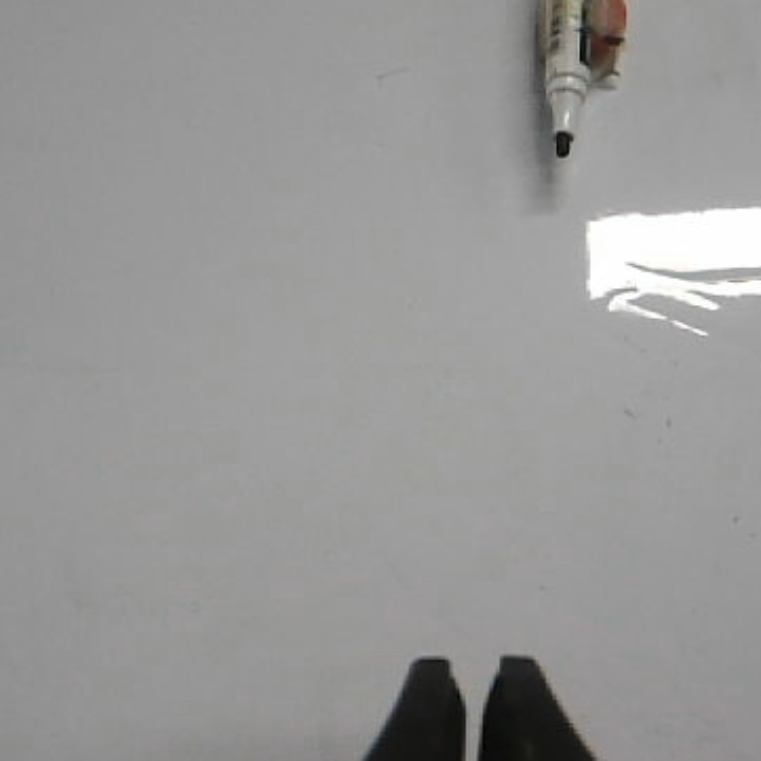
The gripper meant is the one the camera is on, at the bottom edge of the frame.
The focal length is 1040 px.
Q1. Give me the in-plane correction for aiming the gripper at the marker. Roughly is fine. Tell me briefly.
A1. 1 in right and 3 in up.

Q2. How far is the marker in front of your fingers, counting only the gripper's forward direction? Roughly is fine. Tell me briefly.
A2. Roughly 10 in ahead of the tips.

